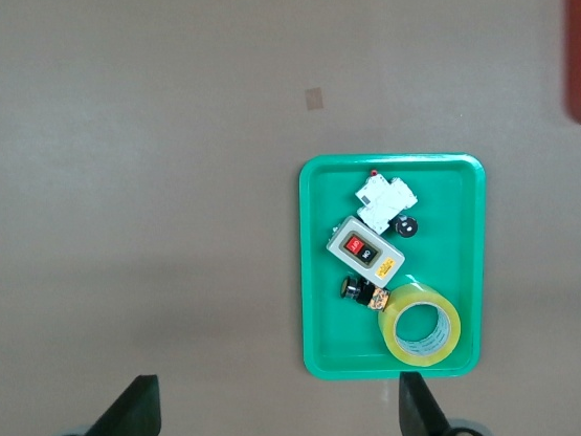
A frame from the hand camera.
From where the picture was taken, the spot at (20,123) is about 61.3 centimeters away.
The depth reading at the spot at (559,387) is 61.3 centimeters.
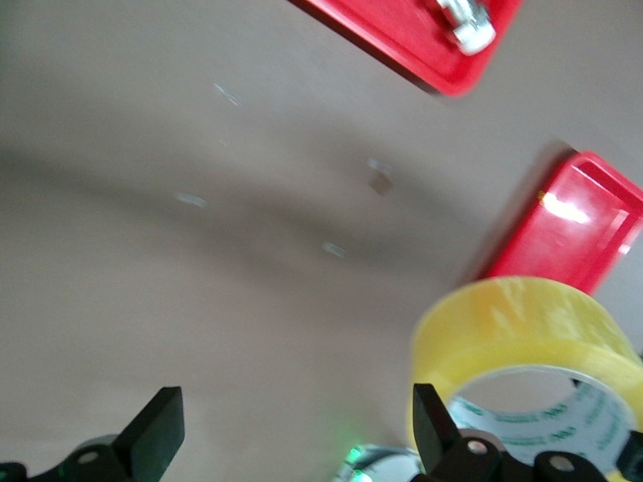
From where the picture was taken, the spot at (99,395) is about 54.2 centimeters away.
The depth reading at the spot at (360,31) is 42.9 centimeters.
